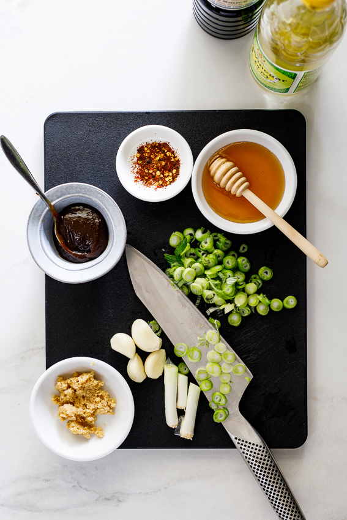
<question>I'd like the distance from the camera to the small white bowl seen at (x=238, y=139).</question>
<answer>51.2 cm.</answer>
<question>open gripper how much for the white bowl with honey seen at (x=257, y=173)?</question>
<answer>Close to 10.6 cm.</answer>
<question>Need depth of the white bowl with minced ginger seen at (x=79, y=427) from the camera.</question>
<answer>Depth: 51.3 cm.</answer>
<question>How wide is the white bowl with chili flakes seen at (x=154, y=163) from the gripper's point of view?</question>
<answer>Best guess: 7.8 cm.</answer>
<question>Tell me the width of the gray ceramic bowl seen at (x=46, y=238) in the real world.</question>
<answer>The gray ceramic bowl seen at (x=46, y=238): about 9.5 cm.</answer>
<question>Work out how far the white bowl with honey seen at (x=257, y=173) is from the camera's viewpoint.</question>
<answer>Estimated at 51.7 cm.</answer>
